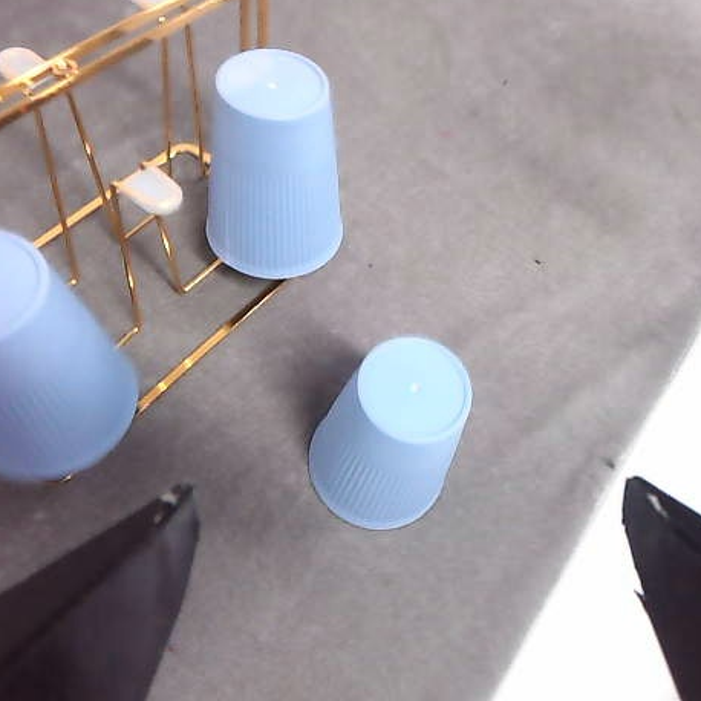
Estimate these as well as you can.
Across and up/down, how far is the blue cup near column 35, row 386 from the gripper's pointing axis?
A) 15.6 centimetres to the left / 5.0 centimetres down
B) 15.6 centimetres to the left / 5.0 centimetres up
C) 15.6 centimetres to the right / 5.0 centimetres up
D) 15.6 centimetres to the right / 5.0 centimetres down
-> A
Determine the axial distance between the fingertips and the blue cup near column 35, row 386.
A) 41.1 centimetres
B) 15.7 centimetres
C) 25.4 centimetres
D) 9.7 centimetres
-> B
